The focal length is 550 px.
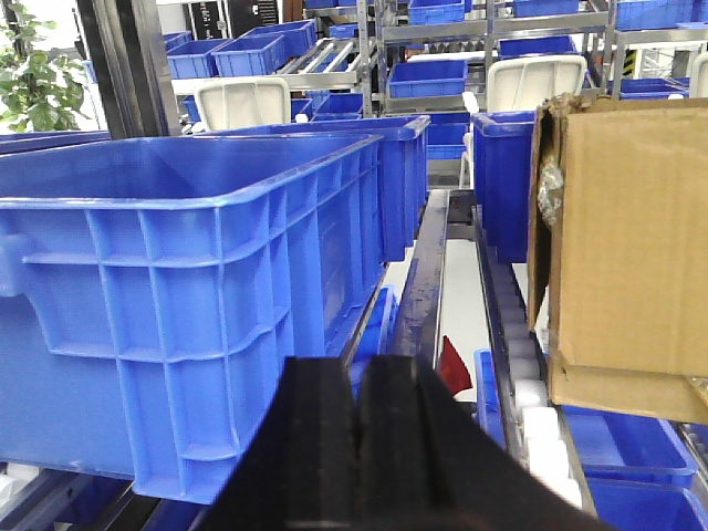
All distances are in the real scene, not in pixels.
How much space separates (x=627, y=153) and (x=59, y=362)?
1.080 ft

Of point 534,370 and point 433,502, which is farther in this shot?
point 534,370

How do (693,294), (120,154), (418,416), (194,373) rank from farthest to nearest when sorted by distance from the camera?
1. (120,154)
2. (693,294)
3. (194,373)
4. (418,416)

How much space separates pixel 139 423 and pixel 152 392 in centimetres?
2.1

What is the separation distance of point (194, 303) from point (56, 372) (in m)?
0.095

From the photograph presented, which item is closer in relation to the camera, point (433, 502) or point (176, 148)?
point (433, 502)

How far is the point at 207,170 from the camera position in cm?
67.2

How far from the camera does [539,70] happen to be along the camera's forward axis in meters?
2.329

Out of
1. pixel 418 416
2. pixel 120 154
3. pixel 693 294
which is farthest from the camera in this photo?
pixel 120 154

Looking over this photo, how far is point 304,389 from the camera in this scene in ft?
0.330

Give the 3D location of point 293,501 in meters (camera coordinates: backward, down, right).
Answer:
(-0.072, 0.033, -0.008)

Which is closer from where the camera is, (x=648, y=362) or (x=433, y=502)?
(x=433, y=502)

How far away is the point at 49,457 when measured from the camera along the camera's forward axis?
0.309 m

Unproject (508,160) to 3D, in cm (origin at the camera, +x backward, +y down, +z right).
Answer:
(-63.6, -10.8, 17.9)

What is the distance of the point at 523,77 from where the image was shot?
2351mm

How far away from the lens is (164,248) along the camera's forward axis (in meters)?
0.248

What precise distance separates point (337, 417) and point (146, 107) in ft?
3.094

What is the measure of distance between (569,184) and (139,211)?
0.775 ft

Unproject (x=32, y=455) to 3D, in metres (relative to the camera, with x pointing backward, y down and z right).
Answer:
(-0.312, 0.115, -0.184)

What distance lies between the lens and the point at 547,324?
391 mm

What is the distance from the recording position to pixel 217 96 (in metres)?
2.369

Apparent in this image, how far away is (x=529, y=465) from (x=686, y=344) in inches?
4.61

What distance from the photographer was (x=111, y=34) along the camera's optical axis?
864 mm
